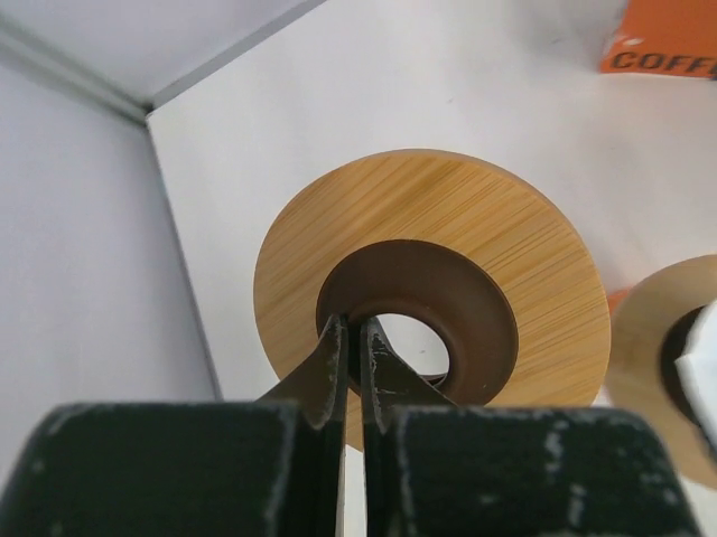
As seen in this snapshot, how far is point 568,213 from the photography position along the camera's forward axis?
378mm

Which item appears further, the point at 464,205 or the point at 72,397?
the point at 72,397

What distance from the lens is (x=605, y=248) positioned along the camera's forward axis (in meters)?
0.365

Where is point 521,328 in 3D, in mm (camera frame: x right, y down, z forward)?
(49, 17, 135)

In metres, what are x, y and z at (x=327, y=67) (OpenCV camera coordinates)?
(-0.038, -0.222, 0.472)

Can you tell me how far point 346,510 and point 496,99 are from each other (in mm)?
416

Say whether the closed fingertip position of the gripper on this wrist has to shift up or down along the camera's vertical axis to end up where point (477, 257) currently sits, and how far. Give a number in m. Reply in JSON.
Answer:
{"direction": "up", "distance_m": 0.022}

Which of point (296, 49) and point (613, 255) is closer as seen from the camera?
point (613, 255)

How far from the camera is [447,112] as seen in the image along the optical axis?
0.423 meters

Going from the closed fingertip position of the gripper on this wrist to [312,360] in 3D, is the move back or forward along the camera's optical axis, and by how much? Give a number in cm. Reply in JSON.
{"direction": "back", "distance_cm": 4.7}

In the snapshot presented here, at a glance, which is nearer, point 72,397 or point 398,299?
point 398,299

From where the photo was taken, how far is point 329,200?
5.45 inches

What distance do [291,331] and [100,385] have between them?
30.8cm

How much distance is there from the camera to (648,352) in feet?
0.737

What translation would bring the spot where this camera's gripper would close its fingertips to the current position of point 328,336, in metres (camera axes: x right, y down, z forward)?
(-0.007, 0.000, -0.029)

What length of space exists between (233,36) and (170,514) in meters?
0.568

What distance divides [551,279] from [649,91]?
0.341 meters

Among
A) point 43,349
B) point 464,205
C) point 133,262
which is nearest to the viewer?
point 464,205

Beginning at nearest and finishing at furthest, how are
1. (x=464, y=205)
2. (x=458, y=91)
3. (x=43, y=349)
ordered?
(x=464, y=205) → (x=43, y=349) → (x=458, y=91)

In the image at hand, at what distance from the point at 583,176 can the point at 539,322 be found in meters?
0.296

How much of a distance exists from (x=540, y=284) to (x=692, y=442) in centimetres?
15.3

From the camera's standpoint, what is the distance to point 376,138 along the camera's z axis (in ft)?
1.454

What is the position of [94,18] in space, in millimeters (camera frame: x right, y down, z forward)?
(-261, -247, 422)

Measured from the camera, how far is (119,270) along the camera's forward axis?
0.440 meters

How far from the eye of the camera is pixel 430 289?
134mm

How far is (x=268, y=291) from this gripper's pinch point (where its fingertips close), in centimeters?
3.3

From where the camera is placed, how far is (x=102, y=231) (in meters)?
0.439
